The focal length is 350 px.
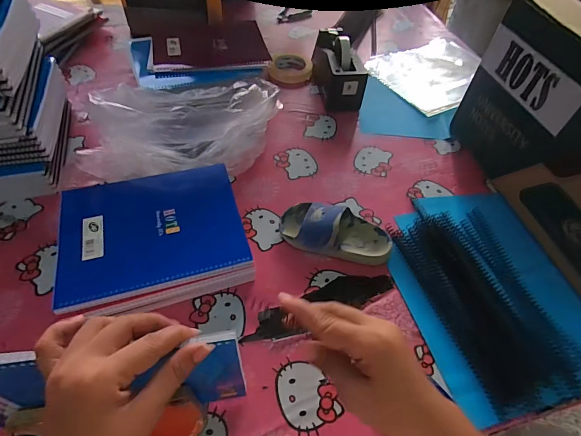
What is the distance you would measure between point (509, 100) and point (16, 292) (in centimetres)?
83.7

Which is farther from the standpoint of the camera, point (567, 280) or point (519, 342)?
point (567, 280)

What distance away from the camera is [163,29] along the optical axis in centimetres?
84.3

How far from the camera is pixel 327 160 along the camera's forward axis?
69.9cm

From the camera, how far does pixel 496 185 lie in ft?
2.21

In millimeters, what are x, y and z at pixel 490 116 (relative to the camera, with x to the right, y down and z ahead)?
(373, -189, 662)

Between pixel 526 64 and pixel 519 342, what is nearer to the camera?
pixel 519 342

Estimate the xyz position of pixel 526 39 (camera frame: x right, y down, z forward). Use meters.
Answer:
(0.380, -0.287, 0.571)

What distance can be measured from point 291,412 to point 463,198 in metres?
0.48

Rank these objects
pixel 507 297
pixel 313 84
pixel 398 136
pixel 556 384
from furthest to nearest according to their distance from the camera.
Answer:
1. pixel 313 84
2. pixel 398 136
3. pixel 507 297
4. pixel 556 384

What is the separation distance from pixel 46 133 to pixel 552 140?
80.2 centimetres

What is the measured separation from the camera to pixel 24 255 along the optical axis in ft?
1.75

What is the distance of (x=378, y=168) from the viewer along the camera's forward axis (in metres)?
0.69

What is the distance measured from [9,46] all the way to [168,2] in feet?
1.84

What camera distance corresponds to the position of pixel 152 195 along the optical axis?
21.55 inches

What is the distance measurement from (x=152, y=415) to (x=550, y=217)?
63.1 cm

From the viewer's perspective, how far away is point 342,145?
735 mm

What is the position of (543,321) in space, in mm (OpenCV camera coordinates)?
(358, 146, 501)

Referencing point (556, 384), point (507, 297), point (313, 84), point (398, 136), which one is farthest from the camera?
point (313, 84)

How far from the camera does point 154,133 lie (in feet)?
1.90

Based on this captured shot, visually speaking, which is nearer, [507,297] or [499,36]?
[507,297]

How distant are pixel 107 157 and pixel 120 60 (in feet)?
1.52

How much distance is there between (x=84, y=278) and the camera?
0.46 metres
